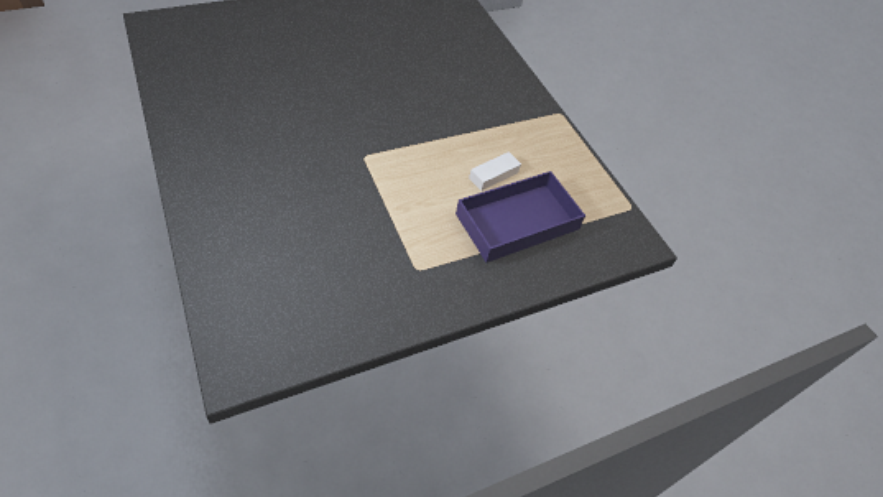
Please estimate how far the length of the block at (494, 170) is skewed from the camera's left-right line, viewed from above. ~36°.
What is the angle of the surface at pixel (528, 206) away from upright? ~90°.
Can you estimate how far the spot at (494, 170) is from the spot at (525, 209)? ~9 centimetres.
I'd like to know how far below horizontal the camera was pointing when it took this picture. ~53°.
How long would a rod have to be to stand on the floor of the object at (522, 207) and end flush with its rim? ~3 centimetres.
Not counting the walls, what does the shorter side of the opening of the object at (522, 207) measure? ~10 centimetres.
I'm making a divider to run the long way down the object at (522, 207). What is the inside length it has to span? ~18 centimetres.
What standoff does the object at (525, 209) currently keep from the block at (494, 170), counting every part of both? ~3 centimetres.
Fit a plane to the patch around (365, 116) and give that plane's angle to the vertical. ~90°.
